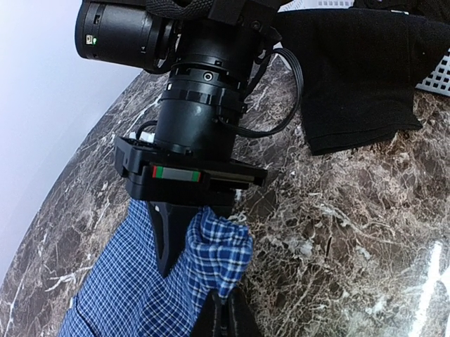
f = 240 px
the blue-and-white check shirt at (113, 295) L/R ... Left.
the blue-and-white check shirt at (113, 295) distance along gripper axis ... 6.3 centimeters.
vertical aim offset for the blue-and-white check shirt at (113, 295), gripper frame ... Down: 10.0 centimeters.
